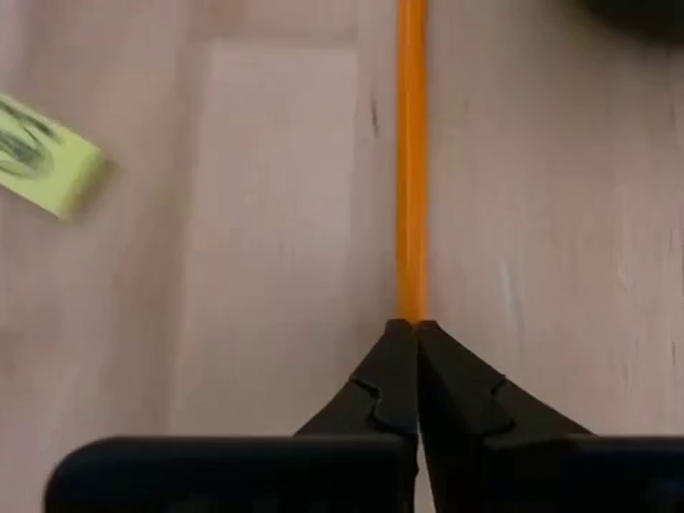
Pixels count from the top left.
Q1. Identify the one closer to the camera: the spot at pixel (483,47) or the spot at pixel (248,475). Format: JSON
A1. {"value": "spot at pixel (248,475)"}

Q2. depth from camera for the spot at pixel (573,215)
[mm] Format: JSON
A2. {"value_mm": 113}

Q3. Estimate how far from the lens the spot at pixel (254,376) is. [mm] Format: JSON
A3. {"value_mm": 114}

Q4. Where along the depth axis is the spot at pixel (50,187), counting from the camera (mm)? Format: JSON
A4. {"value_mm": 121}

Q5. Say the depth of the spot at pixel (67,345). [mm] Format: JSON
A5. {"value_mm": 119}

